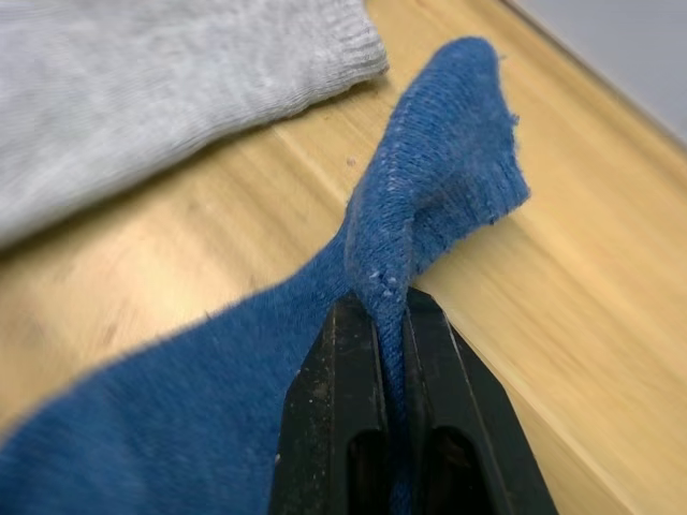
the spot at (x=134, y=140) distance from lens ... 13.8 centimetres
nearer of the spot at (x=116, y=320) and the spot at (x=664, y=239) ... the spot at (x=116, y=320)
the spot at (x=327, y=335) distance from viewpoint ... 7.4 centimetres
